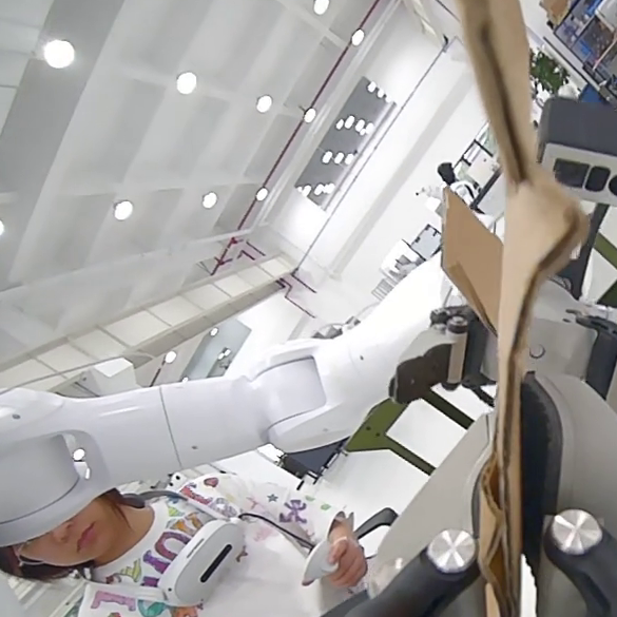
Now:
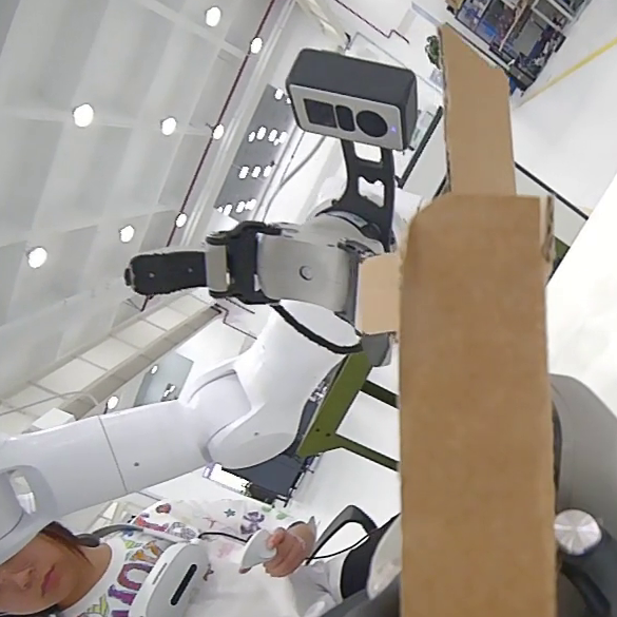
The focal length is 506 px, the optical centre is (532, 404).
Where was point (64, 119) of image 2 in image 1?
[168, 84]
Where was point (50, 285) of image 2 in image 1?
[130, 238]
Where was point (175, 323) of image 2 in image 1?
[240, 291]
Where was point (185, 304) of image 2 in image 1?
[252, 274]
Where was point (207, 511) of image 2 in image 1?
[251, 491]
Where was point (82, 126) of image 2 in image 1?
[184, 92]
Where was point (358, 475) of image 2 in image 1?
[394, 475]
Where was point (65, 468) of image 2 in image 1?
[120, 440]
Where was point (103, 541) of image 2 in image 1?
[148, 504]
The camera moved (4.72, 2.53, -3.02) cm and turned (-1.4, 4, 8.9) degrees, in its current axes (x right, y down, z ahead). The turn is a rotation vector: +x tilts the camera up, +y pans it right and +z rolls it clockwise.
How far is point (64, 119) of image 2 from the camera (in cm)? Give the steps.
Match in image 1: (168, 84)
Lens distortion: too large to triangulate
Depth by eye ≈ 396.7 cm
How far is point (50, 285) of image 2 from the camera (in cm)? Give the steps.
Match in image 1: (130, 238)
Lens distortion: too large to triangulate
Depth by eye ≈ 468.0 cm
